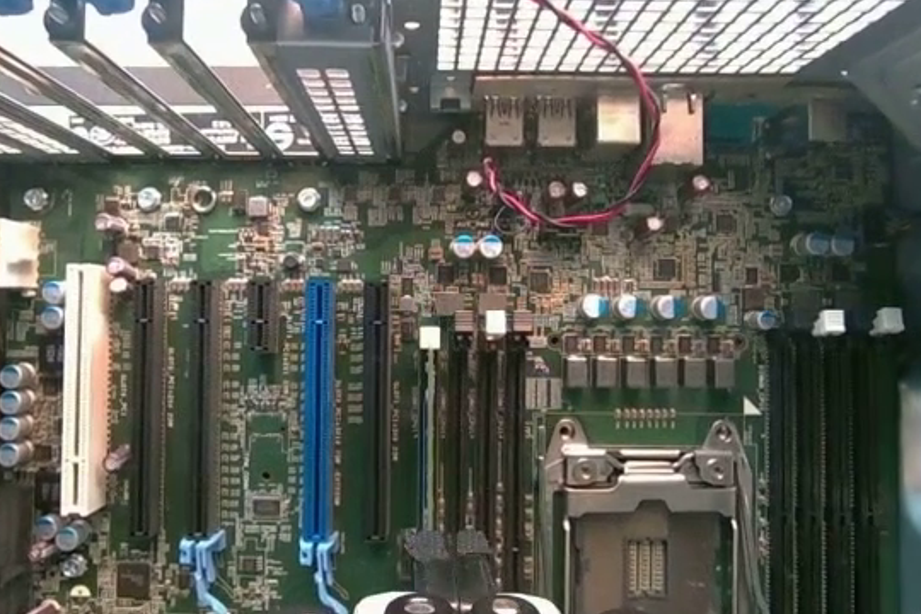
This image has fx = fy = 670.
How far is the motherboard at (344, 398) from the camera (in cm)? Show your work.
True span ≈ 26.9 cm
Opposite edges: (27, 413), (772, 380)
Apparent span = √((772 − 27)² + (413 − 380)²) = 746 px
Depth = focal length × true span / apparent span = 670 × 26.9 / 746 = 24.2 cm
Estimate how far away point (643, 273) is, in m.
0.242
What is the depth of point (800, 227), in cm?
24.3
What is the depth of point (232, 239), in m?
0.244
